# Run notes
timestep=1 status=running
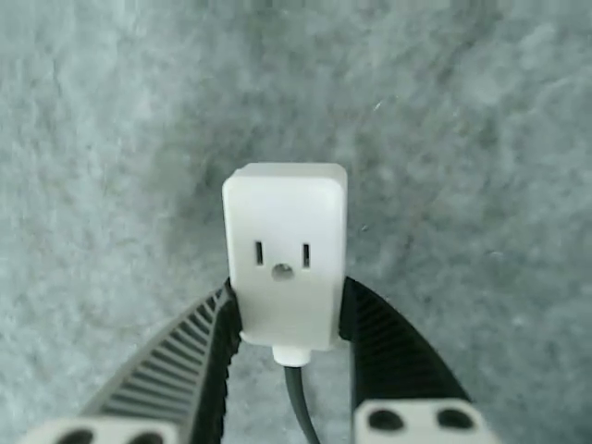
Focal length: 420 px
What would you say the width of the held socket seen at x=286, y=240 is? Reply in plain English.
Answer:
Around 3 cm across.
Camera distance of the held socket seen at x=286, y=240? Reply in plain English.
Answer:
Somewhere near 11 cm.
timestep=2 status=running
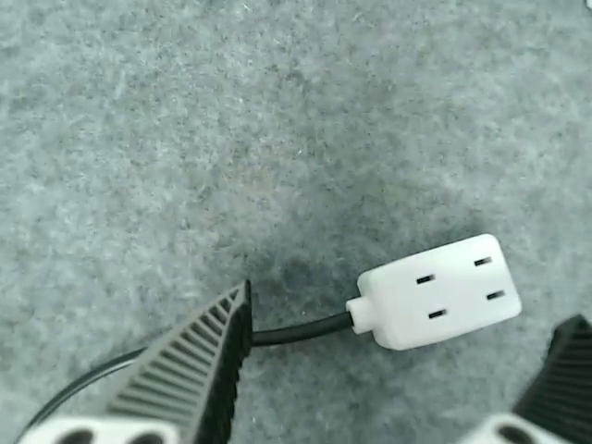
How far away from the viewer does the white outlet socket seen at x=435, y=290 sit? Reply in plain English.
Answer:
The depth is 14 cm.
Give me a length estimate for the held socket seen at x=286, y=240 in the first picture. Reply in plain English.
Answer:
Estimated 5 cm.
